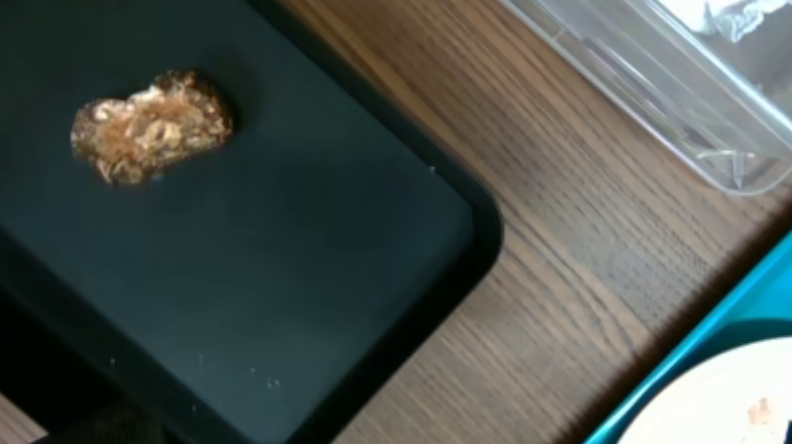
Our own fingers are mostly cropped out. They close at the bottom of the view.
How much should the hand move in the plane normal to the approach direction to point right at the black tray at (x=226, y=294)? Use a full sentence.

The in-plane displacement from the gripper axis to the black tray at (x=226, y=294) amounts to 4.5 inches to the left and 3.8 inches down.

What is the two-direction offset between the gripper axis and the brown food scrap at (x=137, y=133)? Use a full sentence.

Aligning the claw with the brown food scrap at (x=137, y=133) in the gripper frame takes 5.6 inches to the left and 0.8 inches down.

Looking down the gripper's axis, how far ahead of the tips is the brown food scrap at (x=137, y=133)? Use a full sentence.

Counting only the direction the gripper points, the brown food scrap at (x=137, y=133) is ahead of the jaw tips by 7.3 inches.

